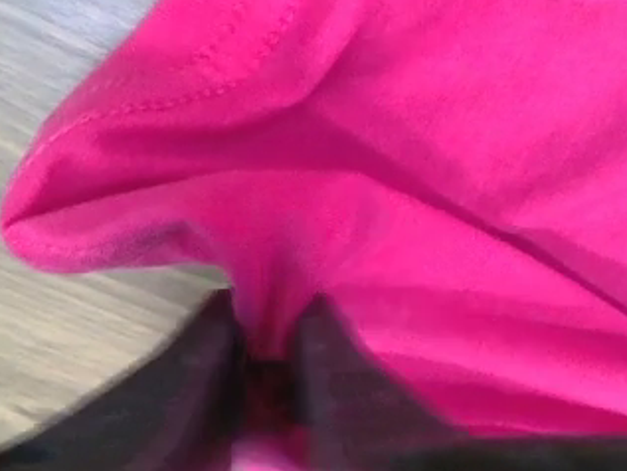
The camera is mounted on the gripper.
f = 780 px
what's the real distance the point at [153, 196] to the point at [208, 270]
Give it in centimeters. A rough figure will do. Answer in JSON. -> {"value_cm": 4}
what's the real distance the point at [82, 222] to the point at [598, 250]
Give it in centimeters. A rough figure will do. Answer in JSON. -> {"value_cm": 11}
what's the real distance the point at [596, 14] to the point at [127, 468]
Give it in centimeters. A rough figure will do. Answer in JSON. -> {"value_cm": 12}
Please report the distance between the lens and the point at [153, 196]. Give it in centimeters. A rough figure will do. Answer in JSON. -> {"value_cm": 15}
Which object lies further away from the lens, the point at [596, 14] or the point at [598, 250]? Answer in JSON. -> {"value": "point at [598, 250]"}
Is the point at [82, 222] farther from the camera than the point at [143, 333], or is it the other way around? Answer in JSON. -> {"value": "point at [143, 333]"}
